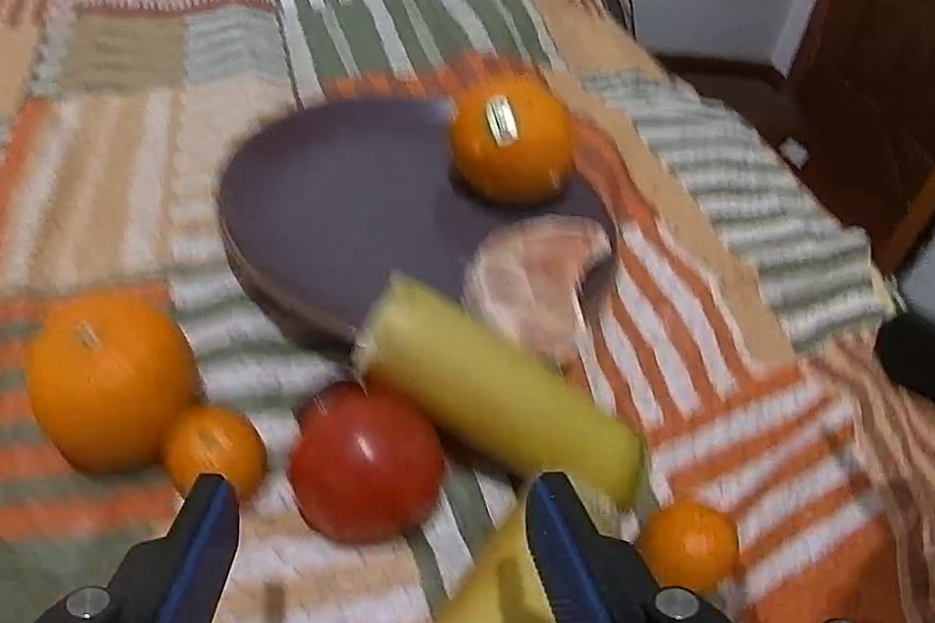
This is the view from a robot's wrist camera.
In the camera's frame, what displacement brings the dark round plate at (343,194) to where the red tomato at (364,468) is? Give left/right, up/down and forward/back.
right: 2 centimeters / down: 11 centimeters / back: 13 centimeters

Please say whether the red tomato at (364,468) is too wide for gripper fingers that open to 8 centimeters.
nope

